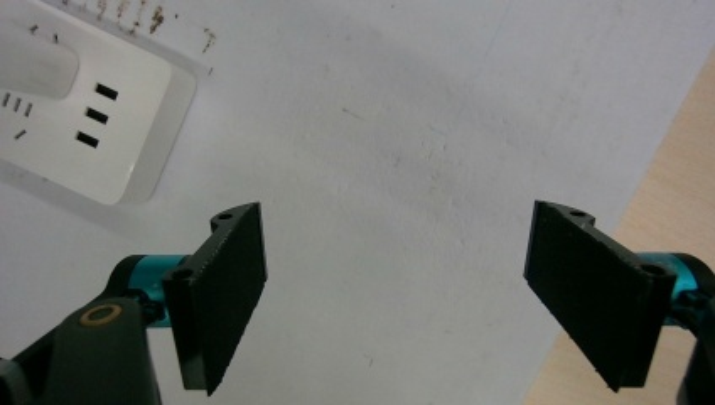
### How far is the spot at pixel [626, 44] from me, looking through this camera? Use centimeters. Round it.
22 centimeters

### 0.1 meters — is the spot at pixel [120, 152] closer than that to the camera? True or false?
False

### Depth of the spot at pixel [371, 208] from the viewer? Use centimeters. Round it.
23 centimeters

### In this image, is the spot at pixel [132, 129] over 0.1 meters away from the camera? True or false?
True

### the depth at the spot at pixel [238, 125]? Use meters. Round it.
0.22 meters

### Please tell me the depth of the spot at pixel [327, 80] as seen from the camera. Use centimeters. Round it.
22 centimeters

